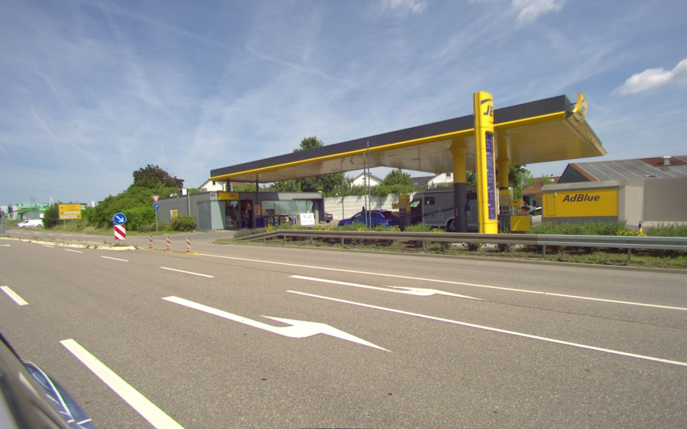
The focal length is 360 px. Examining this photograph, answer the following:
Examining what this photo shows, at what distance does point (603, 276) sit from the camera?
834 centimetres

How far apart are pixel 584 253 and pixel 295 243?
39.9 ft

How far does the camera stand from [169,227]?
111 ft

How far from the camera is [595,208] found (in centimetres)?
1657

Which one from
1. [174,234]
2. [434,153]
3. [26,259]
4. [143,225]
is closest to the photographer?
[26,259]

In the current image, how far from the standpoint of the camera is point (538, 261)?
10465 millimetres

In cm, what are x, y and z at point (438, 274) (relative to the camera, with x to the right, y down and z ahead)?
(256, 152, 912)

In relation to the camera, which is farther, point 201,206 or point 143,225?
point 143,225

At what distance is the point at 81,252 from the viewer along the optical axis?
18.2 metres

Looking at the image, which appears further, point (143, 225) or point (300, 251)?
point (143, 225)

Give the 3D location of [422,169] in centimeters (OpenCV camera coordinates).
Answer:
(719, -364, 3063)

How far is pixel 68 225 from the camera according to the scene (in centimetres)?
6526

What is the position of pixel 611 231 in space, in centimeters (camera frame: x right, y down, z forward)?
(856, 55, 1118)

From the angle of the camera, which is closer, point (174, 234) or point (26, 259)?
point (26, 259)

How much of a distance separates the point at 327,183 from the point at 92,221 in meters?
36.2

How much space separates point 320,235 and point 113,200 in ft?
151

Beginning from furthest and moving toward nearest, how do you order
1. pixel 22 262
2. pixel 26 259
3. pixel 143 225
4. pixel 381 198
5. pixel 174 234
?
pixel 381 198, pixel 143 225, pixel 174 234, pixel 26 259, pixel 22 262

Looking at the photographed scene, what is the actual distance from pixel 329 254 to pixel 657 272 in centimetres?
1012

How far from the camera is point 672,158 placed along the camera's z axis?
58.1 meters

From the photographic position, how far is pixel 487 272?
9105 mm

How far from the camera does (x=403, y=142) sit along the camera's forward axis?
766 inches

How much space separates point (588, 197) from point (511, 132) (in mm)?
4602

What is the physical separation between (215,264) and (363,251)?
5.81m
